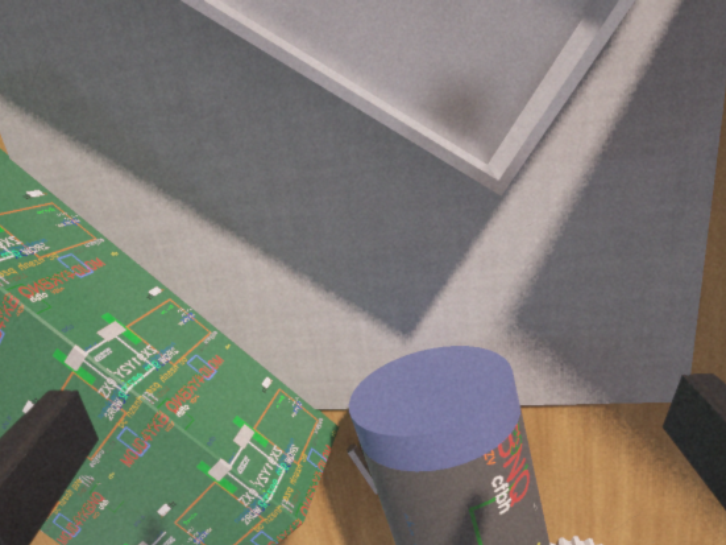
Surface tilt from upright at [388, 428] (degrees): 1°
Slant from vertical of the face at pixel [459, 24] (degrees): 90°
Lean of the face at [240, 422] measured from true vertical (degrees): 0°
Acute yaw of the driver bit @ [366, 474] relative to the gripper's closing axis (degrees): 61°
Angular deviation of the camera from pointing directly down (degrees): 20°
